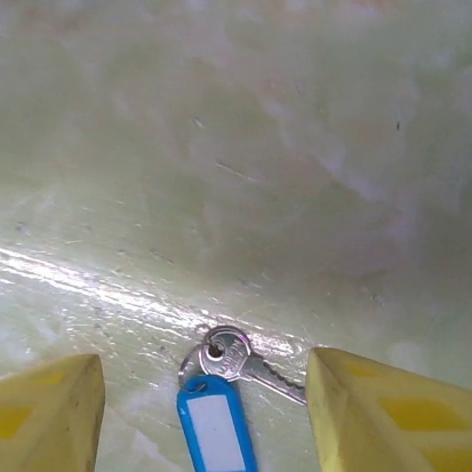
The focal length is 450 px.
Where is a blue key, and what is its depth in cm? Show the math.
Pixel: (209, 404)
Endpoints: (184, 435), (244, 419)
Apparent span = √((244 − 184)² + (435 − 419)²) = 62 px
Physical span ≈ 2.2 cm
Distance from the camera = focal length × physical span / apparent span = 450 × 2.2 / 62 = 16.0 cm
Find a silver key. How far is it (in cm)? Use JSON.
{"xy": [228, 354], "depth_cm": 15.3}
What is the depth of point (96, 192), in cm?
15.4
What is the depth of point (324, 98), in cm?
14.0
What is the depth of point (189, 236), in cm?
15.1
